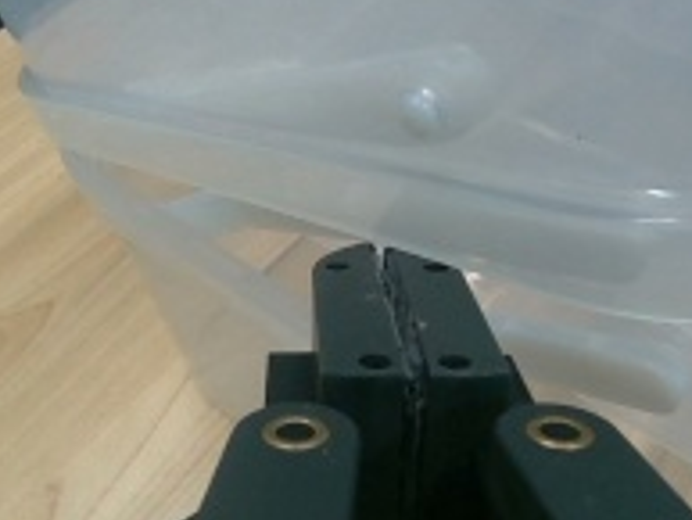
Question: What's the distance from my viewpoint to the point at (177,493) (centimetres)? Return JSON.
Answer: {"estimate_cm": 23}

Question: The point at (177,493) to the point at (37,496), how far (centimetres)? Return JSON.
Answer: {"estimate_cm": 4}

Question: Give me the depth of the point at (12,378). Answer in centimetres. Return JSON.
Answer: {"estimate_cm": 26}

Question: i need the depth for the point at (424,424)
Answer in centimetres. Return JSON.
Answer: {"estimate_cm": 9}

Question: What distance is the point at (353,500) from the camera at (centimetres)? Return JSON.
Answer: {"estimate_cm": 7}

Question: Report the depth value at the point at (37,496). Answer in centimetres. Return JSON.
Answer: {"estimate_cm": 23}

Question: From the camera, how far is the point at (44,446) (centimetres)? Return JSON.
Answer: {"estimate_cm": 24}

